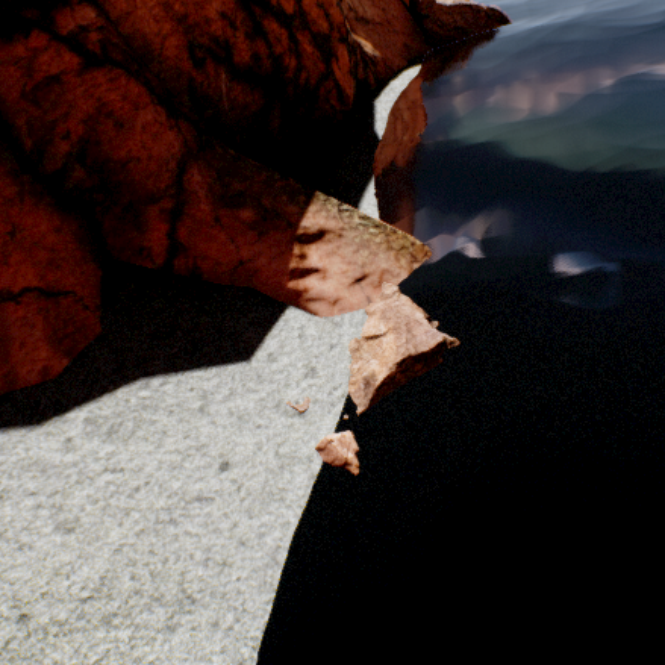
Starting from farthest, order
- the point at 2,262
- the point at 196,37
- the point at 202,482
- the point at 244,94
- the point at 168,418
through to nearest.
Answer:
1. the point at 244,94
2. the point at 196,37
3. the point at 2,262
4. the point at 168,418
5. the point at 202,482

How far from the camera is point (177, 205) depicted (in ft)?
36.8

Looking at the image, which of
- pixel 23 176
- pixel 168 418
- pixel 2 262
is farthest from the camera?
pixel 23 176

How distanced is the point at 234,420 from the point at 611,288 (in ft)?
25.7

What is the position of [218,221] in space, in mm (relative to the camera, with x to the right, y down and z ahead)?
(-2714, -2670, 11339)

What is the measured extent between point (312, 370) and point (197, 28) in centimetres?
1165

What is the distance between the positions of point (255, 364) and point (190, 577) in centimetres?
371

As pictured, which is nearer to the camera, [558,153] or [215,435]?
[215,435]

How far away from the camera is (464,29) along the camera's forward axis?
84.1ft

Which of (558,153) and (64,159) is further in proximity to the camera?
(558,153)

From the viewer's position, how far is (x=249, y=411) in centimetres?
900

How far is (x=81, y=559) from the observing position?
7231mm

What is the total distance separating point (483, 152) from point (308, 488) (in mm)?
12199

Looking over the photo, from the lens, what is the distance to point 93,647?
6.64 m

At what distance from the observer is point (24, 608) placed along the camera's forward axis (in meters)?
6.82

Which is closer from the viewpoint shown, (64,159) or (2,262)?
(2,262)

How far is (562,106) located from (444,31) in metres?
12.8

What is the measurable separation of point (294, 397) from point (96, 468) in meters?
3.42

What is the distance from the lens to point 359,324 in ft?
34.8

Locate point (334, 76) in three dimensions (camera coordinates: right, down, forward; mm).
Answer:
(54, -10113, 18028)

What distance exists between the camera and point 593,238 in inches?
433

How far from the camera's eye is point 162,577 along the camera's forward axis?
7.23 m

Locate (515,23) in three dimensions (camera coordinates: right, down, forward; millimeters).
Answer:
(10448, -17612, 25628)
